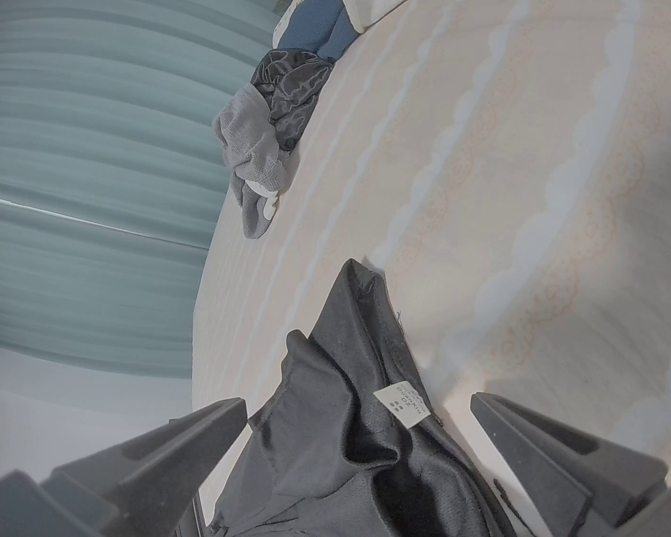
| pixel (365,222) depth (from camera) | 18.4cm. |
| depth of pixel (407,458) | 9.6cm. |
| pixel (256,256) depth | 41.8cm. |
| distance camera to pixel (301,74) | 34.5cm. |
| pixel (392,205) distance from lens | 16.4cm. |
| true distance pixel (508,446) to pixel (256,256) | 41.7cm. |
